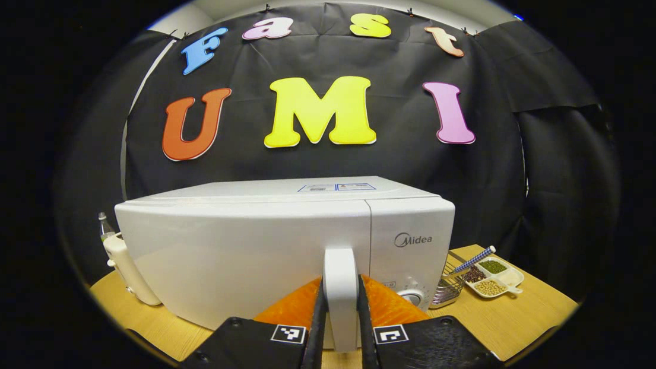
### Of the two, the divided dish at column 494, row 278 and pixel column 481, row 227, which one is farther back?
Pixel column 481, row 227 sits farther back.

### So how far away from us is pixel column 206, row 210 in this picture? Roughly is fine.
That's 133 mm.

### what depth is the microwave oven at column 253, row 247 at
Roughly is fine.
About 128 mm from the camera.

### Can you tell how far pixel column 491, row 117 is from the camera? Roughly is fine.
The camera is 494 mm from pixel column 491, row 117.

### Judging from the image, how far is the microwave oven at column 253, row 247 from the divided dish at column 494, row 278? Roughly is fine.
438 mm

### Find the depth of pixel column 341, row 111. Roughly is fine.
Maybe 557 mm.

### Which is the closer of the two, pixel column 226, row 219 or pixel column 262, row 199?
The nearer one is pixel column 226, row 219.

